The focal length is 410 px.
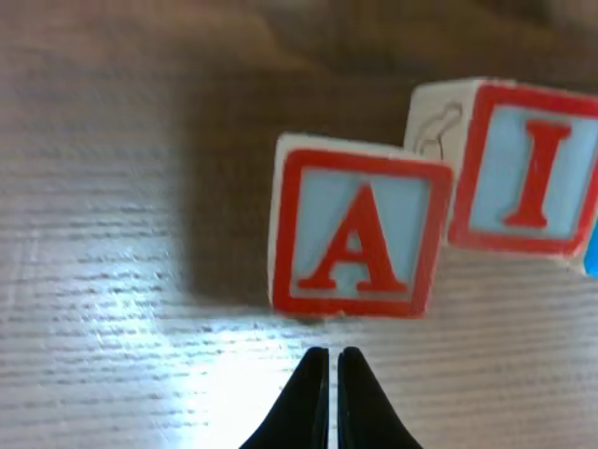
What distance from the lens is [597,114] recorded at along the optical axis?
0.067m

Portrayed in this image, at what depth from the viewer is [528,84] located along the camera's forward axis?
0.094 meters

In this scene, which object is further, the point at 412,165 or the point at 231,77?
the point at 231,77

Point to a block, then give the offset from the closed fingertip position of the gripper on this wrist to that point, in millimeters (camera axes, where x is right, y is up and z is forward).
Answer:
(358, 237), offset (4, 32, -26)

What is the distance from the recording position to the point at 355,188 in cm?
6.7

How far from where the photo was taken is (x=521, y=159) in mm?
68

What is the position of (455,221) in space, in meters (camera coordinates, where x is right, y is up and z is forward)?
(0.028, 0.001, 0.070)

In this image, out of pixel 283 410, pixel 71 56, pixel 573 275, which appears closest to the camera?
pixel 283 410

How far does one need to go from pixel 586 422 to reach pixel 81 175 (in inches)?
6.53

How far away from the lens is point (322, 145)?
0.214 feet

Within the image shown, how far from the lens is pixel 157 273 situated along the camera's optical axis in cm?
10.0

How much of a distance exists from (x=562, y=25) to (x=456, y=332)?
0.273ft

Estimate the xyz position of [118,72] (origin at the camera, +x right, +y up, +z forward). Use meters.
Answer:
(-0.038, 0.032, 0.087)

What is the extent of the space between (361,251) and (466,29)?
6.0 cm

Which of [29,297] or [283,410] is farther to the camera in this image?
[29,297]

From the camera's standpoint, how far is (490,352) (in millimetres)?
115

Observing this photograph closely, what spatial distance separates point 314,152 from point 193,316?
5.9cm

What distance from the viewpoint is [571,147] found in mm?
68
